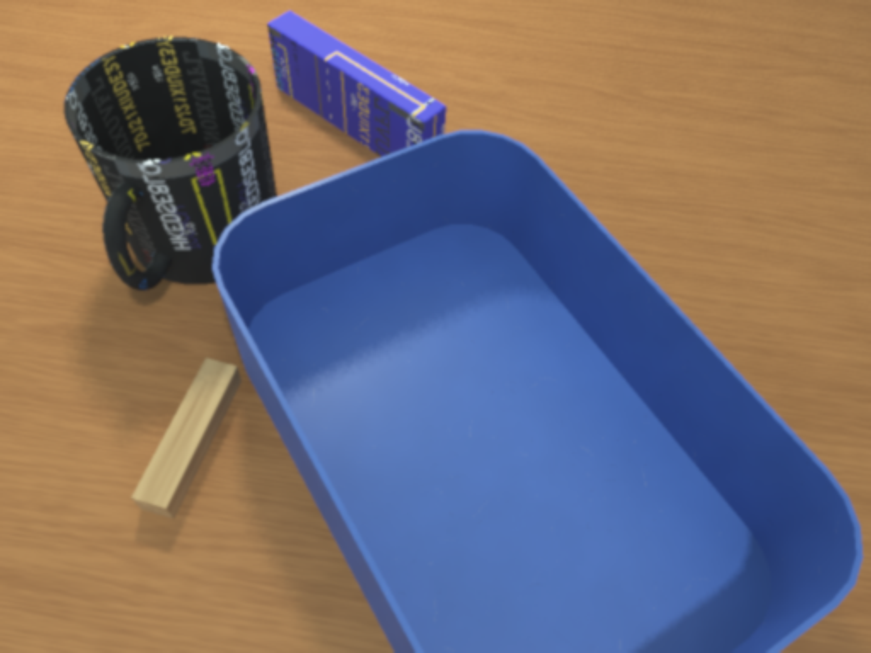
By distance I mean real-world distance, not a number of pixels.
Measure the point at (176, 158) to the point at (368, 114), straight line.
approximately 154 mm
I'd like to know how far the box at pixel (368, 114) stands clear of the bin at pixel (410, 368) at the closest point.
approximately 37 mm
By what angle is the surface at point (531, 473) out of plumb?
approximately 90°
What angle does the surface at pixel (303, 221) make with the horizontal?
approximately 90°
